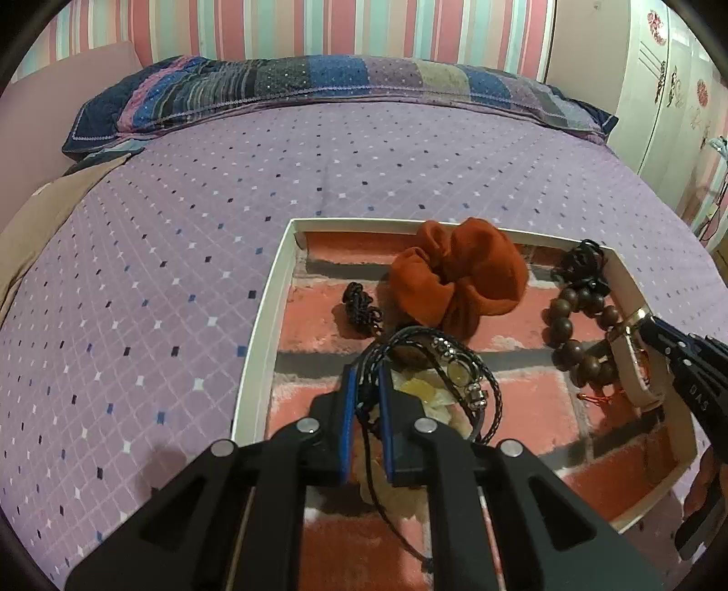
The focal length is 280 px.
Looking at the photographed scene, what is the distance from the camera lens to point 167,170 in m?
0.370

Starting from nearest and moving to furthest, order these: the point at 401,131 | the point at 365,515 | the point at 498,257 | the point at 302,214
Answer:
the point at 365,515, the point at 498,257, the point at 302,214, the point at 401,131

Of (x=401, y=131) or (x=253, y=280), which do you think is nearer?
(x=253, y=280)

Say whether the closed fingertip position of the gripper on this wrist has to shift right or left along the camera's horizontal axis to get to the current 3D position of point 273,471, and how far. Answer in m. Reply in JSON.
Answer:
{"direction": "left", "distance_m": 0.022}

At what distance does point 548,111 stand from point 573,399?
3.689ft

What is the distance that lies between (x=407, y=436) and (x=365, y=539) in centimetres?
8.5

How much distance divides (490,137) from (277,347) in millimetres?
602

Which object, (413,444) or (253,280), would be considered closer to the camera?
(413,444)

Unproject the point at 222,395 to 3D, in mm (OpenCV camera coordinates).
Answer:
(-87, 60, 149)

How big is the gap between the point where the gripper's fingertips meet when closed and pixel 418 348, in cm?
3.1

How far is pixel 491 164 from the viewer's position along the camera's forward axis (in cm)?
37.6

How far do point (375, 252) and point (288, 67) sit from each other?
0.787 m

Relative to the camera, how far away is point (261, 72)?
0.593m

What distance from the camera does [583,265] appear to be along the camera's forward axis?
194mm

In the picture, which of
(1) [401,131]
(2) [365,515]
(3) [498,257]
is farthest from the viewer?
(1) [401,131]

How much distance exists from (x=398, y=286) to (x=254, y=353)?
9.4cm

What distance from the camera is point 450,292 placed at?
0.512 feet

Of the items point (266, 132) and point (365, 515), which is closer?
point (365, 515)

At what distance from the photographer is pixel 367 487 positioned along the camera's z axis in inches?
4.71

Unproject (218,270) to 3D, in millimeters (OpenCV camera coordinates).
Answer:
(-125, -24, 218)

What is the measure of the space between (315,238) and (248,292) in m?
0.068

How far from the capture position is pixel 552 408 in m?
0.145

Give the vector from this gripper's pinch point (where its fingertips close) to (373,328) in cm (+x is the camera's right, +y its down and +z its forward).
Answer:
(0.6, -1.5, 4.6)

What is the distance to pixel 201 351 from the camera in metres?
0.167

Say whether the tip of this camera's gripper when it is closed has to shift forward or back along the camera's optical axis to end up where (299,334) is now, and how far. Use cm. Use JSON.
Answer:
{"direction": "forward", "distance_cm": 4.8}

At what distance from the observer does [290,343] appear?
17.3cm

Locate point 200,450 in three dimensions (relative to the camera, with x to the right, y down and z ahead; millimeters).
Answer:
(-94, 88, 124)
